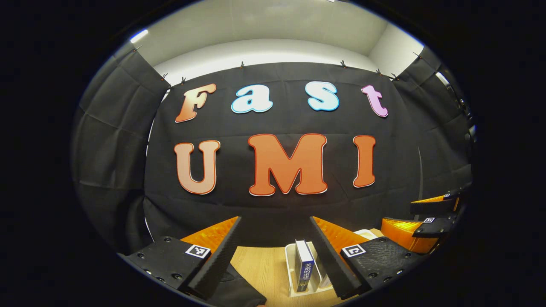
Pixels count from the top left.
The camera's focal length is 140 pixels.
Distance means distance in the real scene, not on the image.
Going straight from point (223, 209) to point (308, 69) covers 102.2 cm.
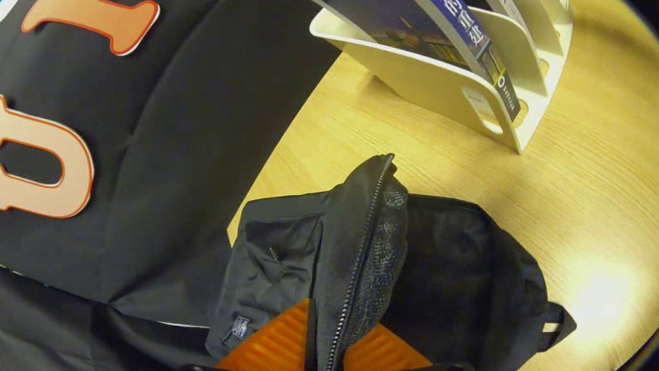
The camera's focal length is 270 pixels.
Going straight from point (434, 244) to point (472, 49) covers 19.9 cm.
